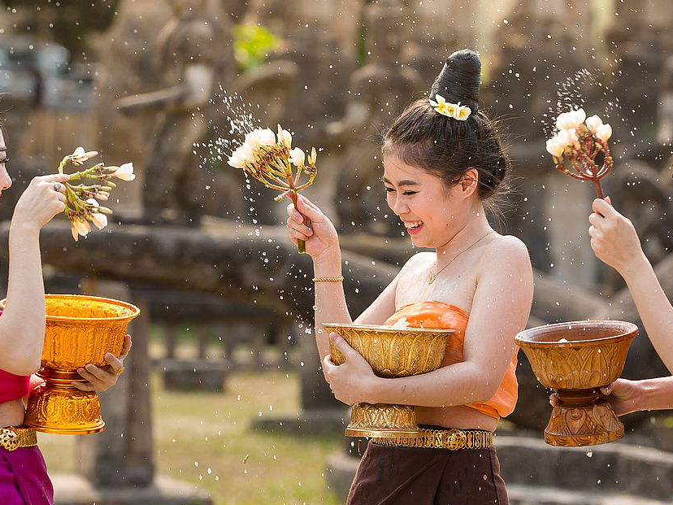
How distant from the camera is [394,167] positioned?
6600 mm

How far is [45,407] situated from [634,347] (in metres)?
6.90

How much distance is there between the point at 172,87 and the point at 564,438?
932cm

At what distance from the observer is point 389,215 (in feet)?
68.1

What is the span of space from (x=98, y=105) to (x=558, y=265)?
19.5ft

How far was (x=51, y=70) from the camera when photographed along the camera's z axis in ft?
198

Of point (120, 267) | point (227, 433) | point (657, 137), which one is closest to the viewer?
point (120, 267)

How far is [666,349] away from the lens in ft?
20.1

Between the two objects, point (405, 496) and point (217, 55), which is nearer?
point (405, 496)

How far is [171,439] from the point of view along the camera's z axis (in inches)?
825

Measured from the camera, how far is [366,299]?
43.7 ft

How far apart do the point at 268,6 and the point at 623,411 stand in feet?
103

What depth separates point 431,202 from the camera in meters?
6.56

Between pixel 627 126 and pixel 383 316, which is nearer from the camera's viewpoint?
pixel 383 316

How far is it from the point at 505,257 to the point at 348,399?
0.52 m

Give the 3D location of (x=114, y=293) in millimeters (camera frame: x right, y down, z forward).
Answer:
(-1286, 240, 15967)

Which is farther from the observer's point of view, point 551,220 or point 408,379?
point 551,220

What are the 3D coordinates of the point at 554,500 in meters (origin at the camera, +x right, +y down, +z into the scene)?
(1.21, 1.37, 15.21)

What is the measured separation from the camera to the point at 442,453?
642 centimetres

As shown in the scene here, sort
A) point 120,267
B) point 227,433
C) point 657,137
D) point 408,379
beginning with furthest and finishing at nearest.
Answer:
point 657,137, point 227,433, point 120,267, point 408,379

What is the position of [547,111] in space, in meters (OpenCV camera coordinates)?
(2.37, -1.59, 30.90)

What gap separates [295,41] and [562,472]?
739 inches

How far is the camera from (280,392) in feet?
86.4
